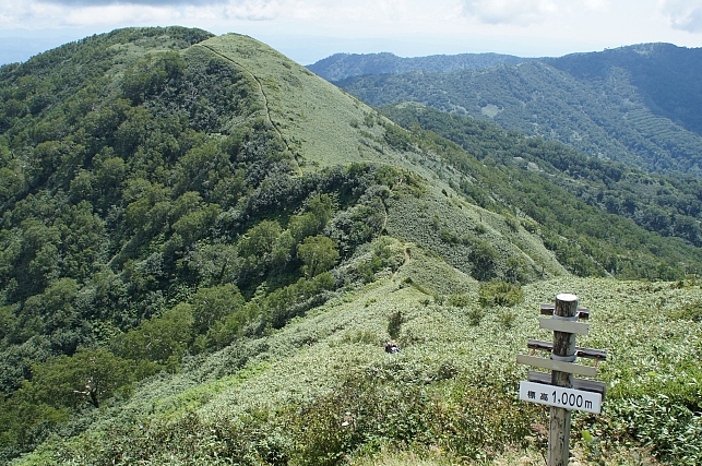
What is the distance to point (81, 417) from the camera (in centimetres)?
3469

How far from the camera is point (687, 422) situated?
7.42 m

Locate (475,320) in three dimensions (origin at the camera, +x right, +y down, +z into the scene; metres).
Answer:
(5.99, 4.21, 23.63)

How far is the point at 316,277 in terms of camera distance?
1858 inches

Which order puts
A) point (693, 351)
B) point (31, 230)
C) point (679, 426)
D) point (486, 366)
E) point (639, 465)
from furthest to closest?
point (31, 230)
point (486, 366)
point (693, 351)
point (679, 426)
point (639, 465)

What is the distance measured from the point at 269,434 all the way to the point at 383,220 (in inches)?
1717

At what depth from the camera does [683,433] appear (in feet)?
23.5

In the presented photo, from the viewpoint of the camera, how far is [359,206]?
5649 cm

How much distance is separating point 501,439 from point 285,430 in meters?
4.82

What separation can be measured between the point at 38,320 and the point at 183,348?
97.9 ft

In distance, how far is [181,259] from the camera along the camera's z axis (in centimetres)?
6365

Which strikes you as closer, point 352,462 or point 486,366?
point 352,462

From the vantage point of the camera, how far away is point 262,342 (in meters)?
34.1

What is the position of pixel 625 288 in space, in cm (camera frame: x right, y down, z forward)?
(1532, 311, 2698)

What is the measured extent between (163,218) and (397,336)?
190ft

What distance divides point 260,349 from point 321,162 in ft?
147

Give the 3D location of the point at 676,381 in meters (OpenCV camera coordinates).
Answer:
(5.73, 2.61, 8.37)

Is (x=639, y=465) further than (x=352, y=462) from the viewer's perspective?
No

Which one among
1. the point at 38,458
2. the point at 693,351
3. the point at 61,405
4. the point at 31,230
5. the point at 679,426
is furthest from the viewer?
the point at 31,230

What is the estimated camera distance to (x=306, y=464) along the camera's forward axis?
31.0ft

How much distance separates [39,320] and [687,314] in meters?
70.3

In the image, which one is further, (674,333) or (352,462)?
(674,333)

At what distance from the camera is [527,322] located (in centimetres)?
2043
